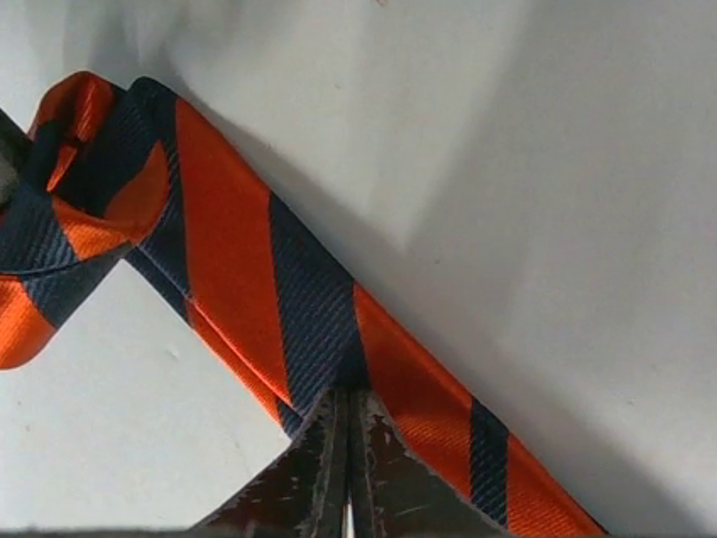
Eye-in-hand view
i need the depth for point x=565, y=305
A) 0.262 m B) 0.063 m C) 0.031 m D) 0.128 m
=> D
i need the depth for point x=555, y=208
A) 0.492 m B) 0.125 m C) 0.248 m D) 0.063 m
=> B
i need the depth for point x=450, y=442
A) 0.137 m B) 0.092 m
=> A
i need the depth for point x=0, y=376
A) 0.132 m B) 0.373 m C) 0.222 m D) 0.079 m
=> C
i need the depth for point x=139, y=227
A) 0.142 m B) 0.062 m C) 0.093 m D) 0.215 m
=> A
